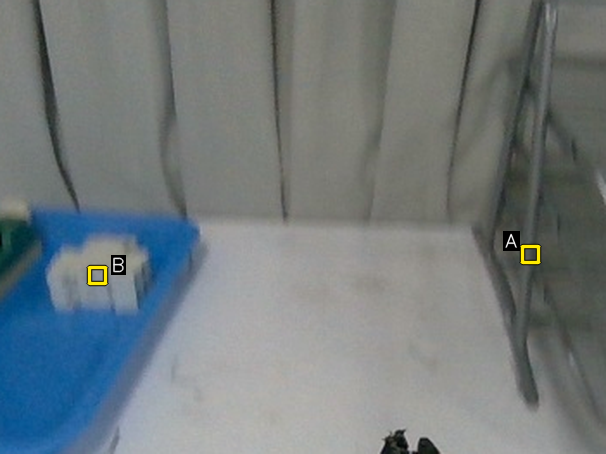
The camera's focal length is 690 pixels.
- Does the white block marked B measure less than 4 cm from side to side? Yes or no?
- no
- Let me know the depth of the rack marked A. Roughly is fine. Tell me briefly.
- The camera is 51 cm from the rack marked A.
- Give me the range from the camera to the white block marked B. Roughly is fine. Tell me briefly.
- Maybe 56 cm.
